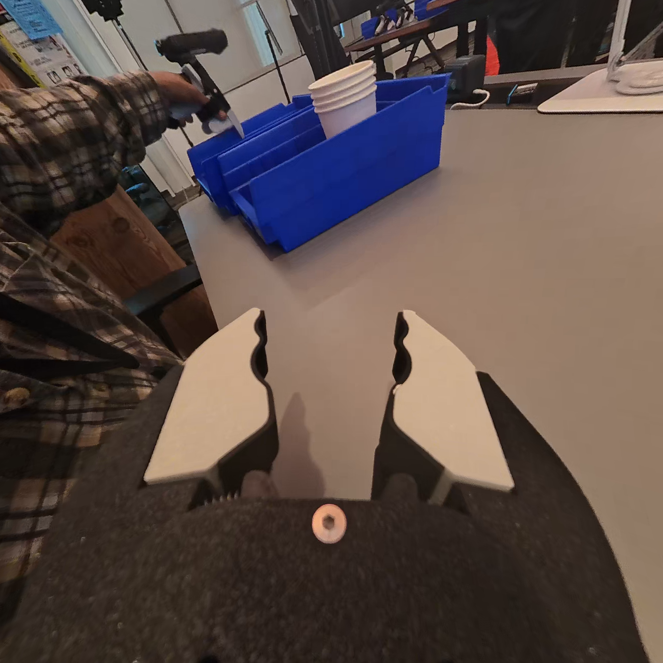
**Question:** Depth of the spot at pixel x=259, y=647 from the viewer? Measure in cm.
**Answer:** about 4cm

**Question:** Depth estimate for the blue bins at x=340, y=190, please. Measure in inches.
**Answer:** about 14in

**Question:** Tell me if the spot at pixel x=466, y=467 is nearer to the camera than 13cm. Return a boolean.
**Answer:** true

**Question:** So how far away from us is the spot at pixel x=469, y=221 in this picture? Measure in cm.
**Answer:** about 30cm

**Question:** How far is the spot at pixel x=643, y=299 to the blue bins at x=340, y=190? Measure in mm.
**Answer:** about 308mm

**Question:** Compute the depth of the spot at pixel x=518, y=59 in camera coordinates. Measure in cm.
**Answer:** about 122cm

